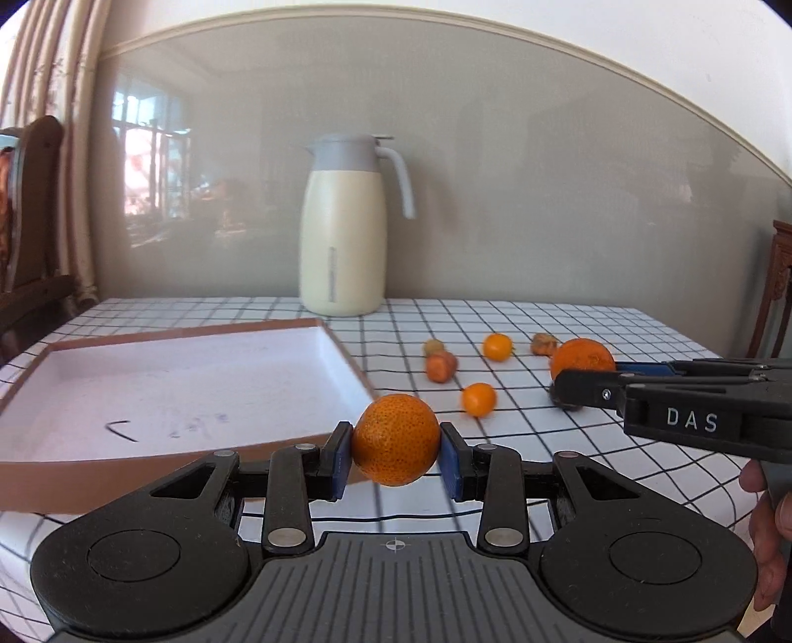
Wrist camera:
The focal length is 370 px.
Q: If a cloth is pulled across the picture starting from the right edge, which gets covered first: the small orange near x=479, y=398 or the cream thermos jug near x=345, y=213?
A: The small orange.
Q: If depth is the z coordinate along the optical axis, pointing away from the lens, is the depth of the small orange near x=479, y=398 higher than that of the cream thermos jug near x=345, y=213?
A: No.
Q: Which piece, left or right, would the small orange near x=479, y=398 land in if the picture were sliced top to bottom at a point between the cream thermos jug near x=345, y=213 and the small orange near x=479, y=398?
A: Right.
